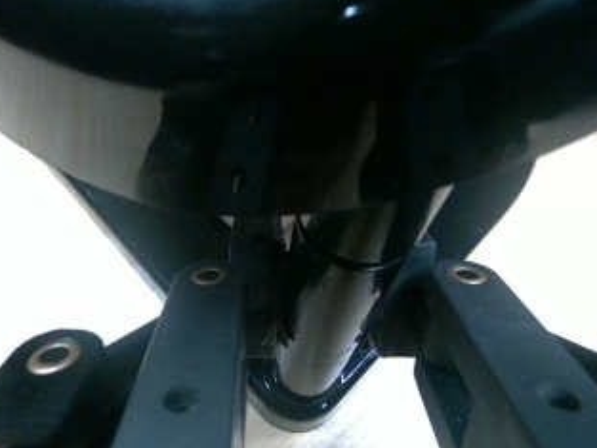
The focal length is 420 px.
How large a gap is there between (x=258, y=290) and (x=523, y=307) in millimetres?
47

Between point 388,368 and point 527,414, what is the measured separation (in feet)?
0.205

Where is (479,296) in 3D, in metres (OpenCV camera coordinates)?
(0.031, 0.012, 0.071)

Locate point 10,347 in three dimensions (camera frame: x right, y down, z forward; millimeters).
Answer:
(-83, 36, 115)

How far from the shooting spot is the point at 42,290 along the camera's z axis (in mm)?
126

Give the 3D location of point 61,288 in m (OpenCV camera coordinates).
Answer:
(-0.074, 0.020, 0.127)

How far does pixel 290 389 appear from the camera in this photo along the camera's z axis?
10.3 centimetres

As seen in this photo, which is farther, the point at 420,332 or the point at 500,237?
the point at 500,237

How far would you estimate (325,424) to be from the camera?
10.2cm

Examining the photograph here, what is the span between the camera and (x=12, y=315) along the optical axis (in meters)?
0.121

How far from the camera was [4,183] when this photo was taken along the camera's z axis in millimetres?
149

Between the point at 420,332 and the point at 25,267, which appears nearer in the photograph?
the point at 420,332

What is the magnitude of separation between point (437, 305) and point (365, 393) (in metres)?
0.046

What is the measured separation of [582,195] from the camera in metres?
0.171

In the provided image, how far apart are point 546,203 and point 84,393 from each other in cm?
17.2

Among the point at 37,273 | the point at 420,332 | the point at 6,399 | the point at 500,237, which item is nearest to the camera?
the point at 6,399

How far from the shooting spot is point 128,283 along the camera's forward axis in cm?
13.0

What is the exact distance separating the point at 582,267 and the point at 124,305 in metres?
0.157

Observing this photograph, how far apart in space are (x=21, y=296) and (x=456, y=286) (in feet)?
0.410

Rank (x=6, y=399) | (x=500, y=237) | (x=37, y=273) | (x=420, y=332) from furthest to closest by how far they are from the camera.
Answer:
1. (x=500, y=237)
2. (x=37, y=273)
3. (x=420, y=332)
4. (x=6, y=399)

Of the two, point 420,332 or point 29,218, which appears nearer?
point 420,332

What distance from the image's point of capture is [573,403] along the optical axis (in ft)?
0.170

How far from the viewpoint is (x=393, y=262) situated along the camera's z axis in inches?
2.95
